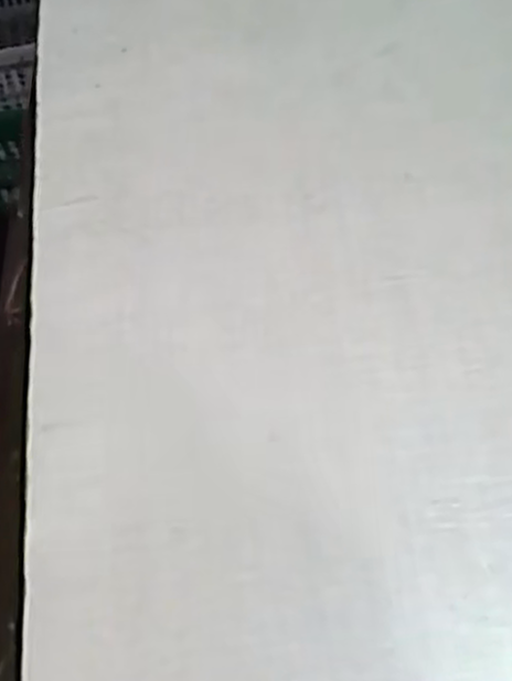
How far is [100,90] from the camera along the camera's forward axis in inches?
12.56

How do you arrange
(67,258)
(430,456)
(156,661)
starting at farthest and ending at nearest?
(67,258)
(430,456)
(156,661)

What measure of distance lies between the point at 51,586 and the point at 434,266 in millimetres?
149

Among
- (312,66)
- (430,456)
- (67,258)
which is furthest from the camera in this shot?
(312,66)

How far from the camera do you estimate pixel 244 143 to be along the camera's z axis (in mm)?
310

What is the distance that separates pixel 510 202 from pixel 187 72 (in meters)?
0.127

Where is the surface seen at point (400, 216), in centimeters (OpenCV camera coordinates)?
(4.8, -4.1, 29.4)

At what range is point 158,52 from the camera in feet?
1.077

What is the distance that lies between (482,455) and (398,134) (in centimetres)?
11.8

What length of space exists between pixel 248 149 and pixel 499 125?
8.9 cm

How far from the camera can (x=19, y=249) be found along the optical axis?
0.298 m

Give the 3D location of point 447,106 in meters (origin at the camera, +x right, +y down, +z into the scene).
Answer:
(0.069, -0.085, 0.316)

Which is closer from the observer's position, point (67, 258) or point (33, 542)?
point (33, 542)

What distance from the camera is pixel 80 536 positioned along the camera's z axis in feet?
0.803

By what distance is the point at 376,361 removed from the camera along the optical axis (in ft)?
0.888

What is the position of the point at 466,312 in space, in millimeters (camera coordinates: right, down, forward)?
(64, -9, 277)

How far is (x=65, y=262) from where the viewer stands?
0.285 m

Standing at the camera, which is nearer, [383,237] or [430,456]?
[430,456]

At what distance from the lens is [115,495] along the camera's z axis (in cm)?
25.0

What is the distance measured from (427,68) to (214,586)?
0.200m

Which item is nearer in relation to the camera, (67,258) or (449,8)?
(67,258)

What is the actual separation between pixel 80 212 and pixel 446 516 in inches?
5.88

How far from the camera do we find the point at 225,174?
30.3 centimetres
